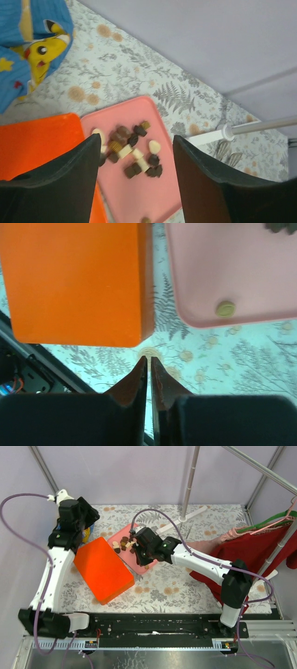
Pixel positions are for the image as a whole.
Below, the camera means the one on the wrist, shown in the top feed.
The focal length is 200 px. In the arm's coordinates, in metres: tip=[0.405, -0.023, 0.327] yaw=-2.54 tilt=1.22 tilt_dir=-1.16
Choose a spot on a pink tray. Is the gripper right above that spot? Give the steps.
Pink tray: pixel (147, 195)
Spot straight below the gripper: (67, 162)
Gap right in the picture ≈ 0.194 m
Gap up in the picture ≈ -0.070 m
Picture right, in the arm's axes = (cos(yaw), sin(yaw)) = (cos(-2.54), sin(-2.54)) = (-0.824, -0.566)
Picture up, in the arm's axes = (-sin(yaw), cos(yaw)) = (0.566, -0.824)
Move = gap right · picture right + gap up · picture up = 0.194 · (-0.824, -0.566) + (-0.070) · (0.566, -0.824) = (-0.199, -0.052) m
New position = tip + move = (0.405, -0.023) + (-0.199, -0.052) = (0.206, -0.075) m
Distance to move = √((-0.199)² + (-0.052)²) = 0.206 m
Lined up (within 0.02 m)? 0.206 ≥ 0.02, so no
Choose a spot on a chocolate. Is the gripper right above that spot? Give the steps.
Chocolate: pixel (135, 151)
Spot straight below the gripper: (67, 162)
Gap right in the picture ≈ 0.147 m
Gap up in the picture ≈ 0.030 m
Picture right, in the arm's axes = (cos(yaw), sin(yaw)) = (cos(-2.54), sin(-2.54)) = (-0.824, -0.566)
Picture up, in the arm's axes = (-sin(yaw), cos(yaw)) = (0.566, -0.824)
Move = gap right · picture right + gap up · picture up = 0.147 · (-0.824, -0.566) + 0.030 · (0.566, -0.824) = (-0.104, -0.108) m
New position = tip + move = (0.405, -0.023) + (-0.104, -0.108) = (0.301, -0.131) m
Distance to move = √((-0.104)² + (-0.108)²) = 0.150 m
Lined up (within 0.02 m)? 0.150 ≥ 0.02, so no
